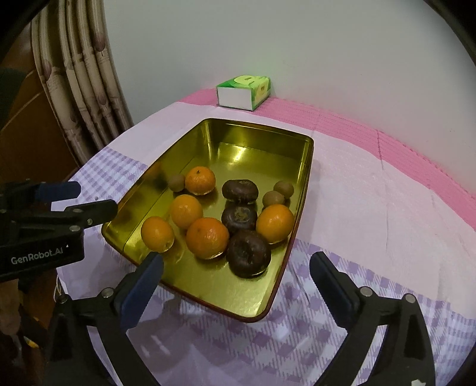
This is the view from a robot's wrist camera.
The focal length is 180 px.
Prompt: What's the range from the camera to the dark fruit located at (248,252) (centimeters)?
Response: Depth: 15 centimeters.

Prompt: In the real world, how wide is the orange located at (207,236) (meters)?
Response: The orange located at (207,236): about 0.04 meters.

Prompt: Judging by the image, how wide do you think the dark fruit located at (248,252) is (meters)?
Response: About 0.04 meters.

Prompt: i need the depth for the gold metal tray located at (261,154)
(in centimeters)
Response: Somewhere near 28 centimeters.

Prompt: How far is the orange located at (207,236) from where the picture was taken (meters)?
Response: I'd estimate 0.16 meters.

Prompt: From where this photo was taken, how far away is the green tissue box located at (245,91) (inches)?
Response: It's roughly 14 inches from the lens.

